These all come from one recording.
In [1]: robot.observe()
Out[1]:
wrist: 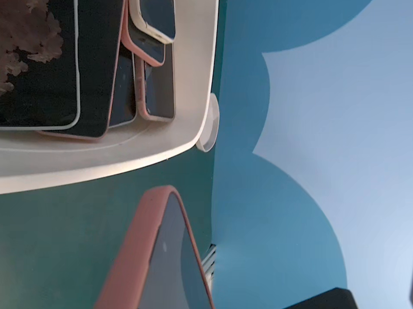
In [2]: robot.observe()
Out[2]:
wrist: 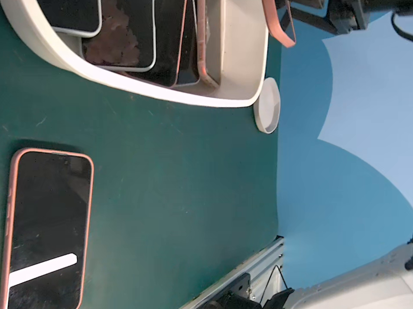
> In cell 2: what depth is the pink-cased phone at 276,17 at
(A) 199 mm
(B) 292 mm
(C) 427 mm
(B)
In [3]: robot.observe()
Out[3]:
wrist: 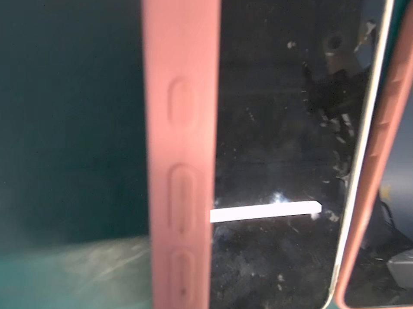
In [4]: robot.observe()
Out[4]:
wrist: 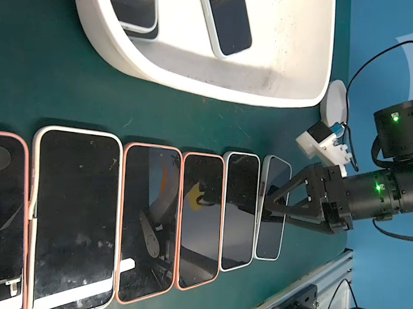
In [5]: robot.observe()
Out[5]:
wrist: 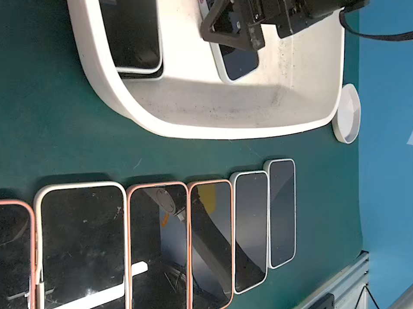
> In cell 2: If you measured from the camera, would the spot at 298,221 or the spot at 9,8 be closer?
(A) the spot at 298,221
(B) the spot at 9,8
(B)
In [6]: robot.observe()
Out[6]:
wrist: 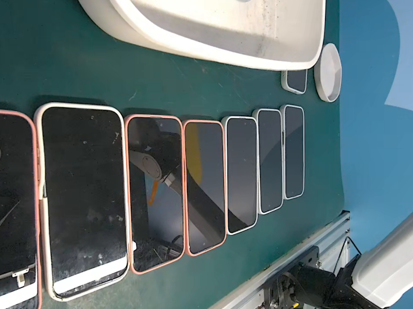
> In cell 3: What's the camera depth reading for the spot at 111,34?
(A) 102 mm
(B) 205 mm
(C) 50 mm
(A)
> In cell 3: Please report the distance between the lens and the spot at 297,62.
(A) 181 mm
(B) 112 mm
(B)
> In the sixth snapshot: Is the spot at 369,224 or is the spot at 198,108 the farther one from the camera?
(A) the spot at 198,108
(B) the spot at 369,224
(B)
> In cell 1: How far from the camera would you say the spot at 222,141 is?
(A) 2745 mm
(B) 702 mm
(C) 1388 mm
(B)
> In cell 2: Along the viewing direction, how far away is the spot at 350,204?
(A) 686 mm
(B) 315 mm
(A)
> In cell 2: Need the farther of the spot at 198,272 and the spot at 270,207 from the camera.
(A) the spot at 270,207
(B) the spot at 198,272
(A)
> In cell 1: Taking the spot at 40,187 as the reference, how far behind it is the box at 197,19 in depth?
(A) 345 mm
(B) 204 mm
(B)
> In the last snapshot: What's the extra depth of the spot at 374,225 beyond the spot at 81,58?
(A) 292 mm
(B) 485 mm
(B)
